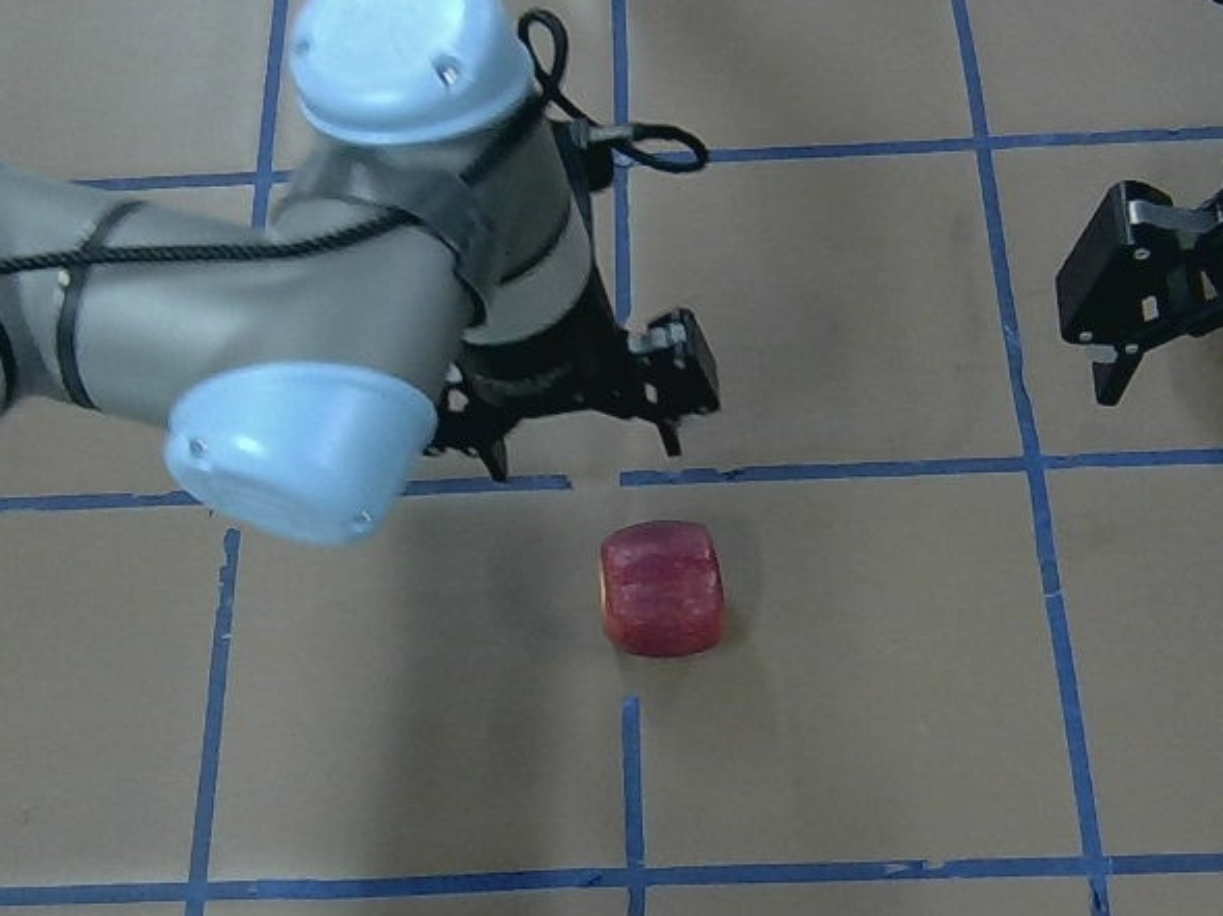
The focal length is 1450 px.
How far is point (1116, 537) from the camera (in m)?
0.852
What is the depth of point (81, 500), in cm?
89.9
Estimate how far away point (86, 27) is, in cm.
105.6
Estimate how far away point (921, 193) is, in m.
0.952
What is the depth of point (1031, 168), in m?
0.956
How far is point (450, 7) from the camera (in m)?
0.466
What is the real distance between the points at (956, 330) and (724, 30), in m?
0.290
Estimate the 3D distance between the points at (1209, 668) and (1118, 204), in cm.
41.9
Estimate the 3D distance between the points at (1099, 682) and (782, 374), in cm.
26.3
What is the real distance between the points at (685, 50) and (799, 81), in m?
0.085
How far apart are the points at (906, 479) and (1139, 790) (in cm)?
21.9
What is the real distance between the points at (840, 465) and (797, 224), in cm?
17.7
